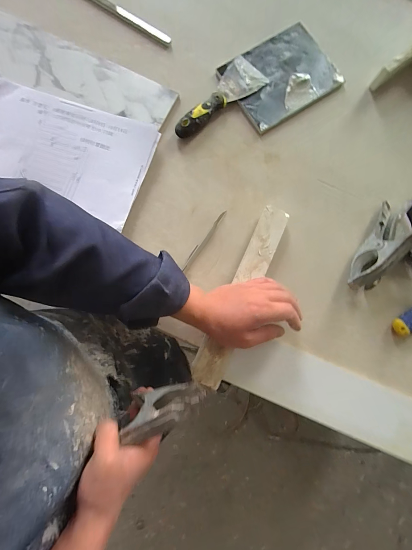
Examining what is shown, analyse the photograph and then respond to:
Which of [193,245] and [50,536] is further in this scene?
[193,245]

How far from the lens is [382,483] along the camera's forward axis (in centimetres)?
121.5

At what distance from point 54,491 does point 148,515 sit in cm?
139.0

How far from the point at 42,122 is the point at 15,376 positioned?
0.444 m

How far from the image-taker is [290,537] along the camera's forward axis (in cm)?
120.1

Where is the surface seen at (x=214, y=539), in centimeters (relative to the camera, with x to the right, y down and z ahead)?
(4.2, 126.2, 121.8)

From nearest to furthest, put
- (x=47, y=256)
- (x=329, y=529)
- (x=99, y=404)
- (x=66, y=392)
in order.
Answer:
(x=47, y=256), (x=66, y=392), (x=99, y=404), (x=329, y=529)

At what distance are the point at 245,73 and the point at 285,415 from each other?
136.6cm

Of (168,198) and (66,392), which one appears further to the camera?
(168,198)

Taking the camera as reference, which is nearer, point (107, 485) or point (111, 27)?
point (107, 485)

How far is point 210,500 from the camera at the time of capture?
1.229m

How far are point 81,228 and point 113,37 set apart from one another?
475 mm

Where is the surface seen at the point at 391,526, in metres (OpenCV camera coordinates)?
(0.882, 1.196, 1.211)

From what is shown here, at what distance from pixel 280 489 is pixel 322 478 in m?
0.210

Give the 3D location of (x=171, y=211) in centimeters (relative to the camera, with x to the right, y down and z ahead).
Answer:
(-6.1, -11.2, 44.7)

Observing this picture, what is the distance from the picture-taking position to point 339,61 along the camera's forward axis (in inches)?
20.63

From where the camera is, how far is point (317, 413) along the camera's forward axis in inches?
15.51

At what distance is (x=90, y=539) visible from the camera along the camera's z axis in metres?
0.262

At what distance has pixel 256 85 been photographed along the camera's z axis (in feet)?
1.491

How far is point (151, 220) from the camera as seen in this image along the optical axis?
0.440 meters

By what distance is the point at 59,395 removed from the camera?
276 mm

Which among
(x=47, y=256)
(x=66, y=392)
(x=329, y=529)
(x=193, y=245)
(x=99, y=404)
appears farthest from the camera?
(x=329, y=529)

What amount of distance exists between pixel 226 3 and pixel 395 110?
439 millimetres
